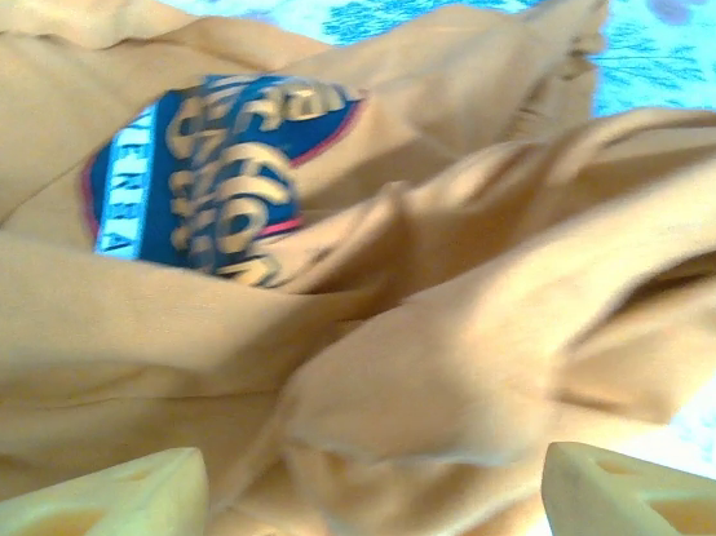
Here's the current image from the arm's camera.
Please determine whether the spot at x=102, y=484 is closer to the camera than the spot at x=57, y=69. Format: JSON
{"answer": true}
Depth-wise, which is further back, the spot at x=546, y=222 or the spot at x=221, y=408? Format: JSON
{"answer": "spot at x=221, y=408"}
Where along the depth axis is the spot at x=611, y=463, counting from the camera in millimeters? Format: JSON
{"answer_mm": 79}
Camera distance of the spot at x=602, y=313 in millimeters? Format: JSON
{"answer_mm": 115}
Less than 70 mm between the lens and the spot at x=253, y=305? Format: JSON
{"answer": false}
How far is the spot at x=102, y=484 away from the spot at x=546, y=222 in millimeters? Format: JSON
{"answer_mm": 116}
